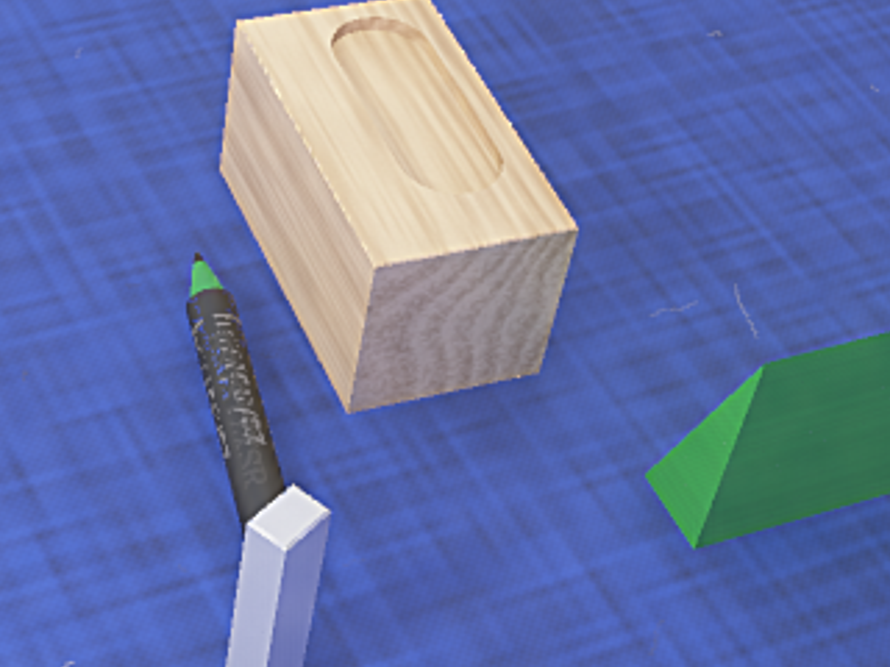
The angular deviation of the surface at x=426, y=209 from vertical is 90°.
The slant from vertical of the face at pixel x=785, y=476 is 0°.
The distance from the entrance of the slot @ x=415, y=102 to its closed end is 0.5 centimeters.
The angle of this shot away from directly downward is 46°.
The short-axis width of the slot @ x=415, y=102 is 2.9 centimeters.
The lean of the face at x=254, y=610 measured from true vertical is 0°.
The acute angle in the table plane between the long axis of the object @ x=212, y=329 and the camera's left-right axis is 75°.
